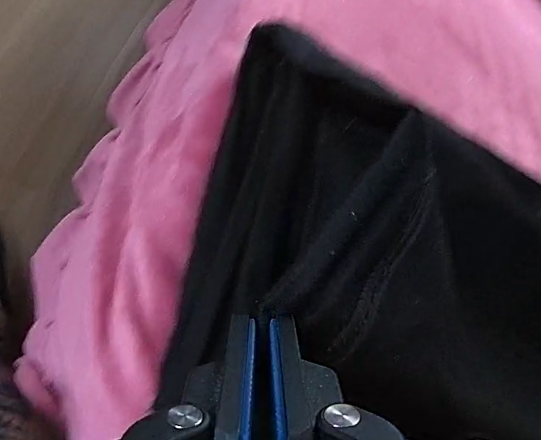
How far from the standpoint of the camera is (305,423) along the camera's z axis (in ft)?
0.241

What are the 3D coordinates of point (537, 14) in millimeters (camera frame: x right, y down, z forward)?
(571, -426, 759)

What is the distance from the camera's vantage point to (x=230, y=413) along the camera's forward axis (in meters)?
0.075

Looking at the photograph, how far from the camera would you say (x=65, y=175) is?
619 mm

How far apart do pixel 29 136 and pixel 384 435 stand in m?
0.677

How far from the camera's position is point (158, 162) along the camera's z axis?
0.638 feet

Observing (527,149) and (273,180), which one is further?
(527,149)

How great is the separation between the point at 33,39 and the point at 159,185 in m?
0.654

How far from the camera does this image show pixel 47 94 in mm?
639

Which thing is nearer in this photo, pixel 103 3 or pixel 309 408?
pixel 309 408

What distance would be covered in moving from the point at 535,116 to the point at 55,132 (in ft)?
2.159

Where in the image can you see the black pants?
[417,250]

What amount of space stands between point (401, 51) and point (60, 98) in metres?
0.557

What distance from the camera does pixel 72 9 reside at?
28.06 inches

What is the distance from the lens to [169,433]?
67mm

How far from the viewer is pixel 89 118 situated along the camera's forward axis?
0.670 m

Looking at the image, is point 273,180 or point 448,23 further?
point 448,23

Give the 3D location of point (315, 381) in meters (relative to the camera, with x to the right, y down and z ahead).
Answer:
(0.009, 0.033, 0.087)
